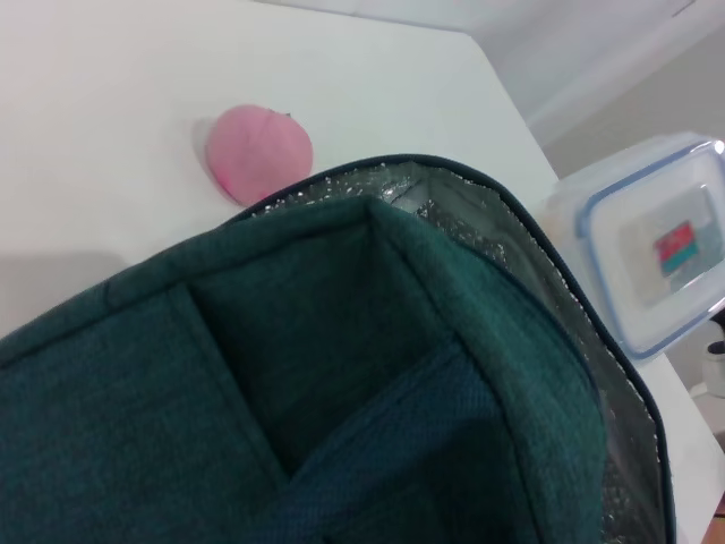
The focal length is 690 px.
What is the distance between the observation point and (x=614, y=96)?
1430mm

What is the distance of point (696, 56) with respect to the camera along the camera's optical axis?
136.6 cm

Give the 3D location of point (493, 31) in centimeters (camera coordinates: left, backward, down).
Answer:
(-16.5, -82.6, -29.1)

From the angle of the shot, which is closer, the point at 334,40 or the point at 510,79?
the point at 334,40

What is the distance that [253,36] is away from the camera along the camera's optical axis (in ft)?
1.727

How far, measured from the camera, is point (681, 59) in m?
1.380

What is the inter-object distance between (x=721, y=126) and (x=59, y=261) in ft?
4.568

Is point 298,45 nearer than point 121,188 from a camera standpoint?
No

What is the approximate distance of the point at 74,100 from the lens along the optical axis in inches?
15.17

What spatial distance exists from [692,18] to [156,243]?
3.638ft

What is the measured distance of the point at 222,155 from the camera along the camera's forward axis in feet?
1.385

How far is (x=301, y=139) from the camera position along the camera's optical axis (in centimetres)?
44.0

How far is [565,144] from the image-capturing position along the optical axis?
5.097 feet

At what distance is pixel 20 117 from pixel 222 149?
0.111 meters

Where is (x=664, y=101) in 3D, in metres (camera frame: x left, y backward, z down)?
(-0.631, -1.421, -0.355)

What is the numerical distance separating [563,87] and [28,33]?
3.218ft

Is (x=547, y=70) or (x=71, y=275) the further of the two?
(x=547, y=70)

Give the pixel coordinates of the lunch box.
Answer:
(657, 243)
